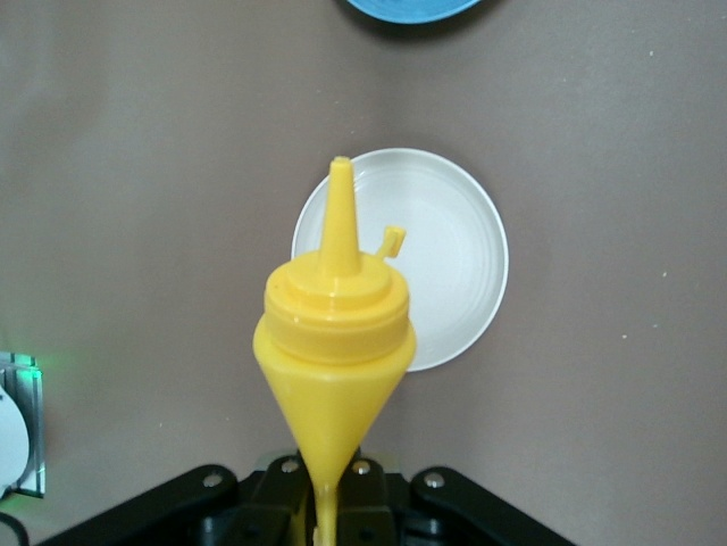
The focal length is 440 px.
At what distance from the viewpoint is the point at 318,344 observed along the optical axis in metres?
0.11

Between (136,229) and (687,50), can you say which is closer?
(687,50)

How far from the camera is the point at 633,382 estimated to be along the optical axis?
14.39 inches

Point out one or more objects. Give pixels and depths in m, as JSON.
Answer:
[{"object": "yellow squeeze bottle", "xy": [334, 341], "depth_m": 0.108}]

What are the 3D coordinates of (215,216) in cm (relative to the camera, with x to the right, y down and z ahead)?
(-16.2, -6.2, 47.1)

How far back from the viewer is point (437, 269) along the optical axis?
15.71 inches

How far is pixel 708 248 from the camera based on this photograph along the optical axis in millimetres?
340

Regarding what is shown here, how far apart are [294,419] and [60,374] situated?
0.59m

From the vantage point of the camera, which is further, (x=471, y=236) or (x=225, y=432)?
(x=225, y=432)

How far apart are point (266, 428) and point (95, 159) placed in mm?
369

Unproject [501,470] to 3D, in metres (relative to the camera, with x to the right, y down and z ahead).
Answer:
(0.126, 0.182, 0.406)

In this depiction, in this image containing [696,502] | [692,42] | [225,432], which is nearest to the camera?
[692,42]

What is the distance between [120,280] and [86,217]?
0.288 feet

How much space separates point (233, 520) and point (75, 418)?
1.991 feet

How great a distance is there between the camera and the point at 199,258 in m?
0.48

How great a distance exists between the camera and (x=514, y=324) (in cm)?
39.0

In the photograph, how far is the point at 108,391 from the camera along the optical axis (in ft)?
1.79

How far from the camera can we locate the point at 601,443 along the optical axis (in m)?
0.38
